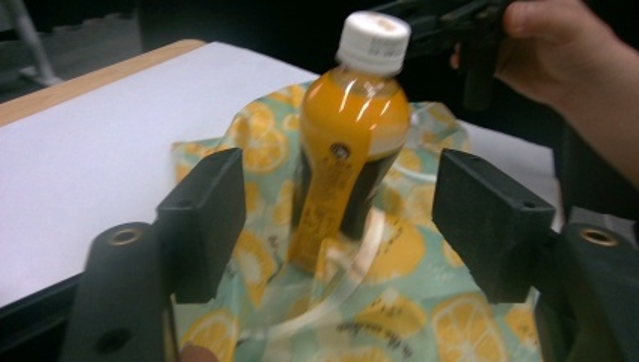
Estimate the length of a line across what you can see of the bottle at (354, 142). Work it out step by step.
Physical span ≈ 5.3 cm
Opposite edges: (301, 138), (401, 147)
Span in the image = √((401 − 301)² + (147 − 138)²) = 100 px
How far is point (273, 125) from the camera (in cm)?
24.2
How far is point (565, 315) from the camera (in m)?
0.066
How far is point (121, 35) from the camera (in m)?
1.941
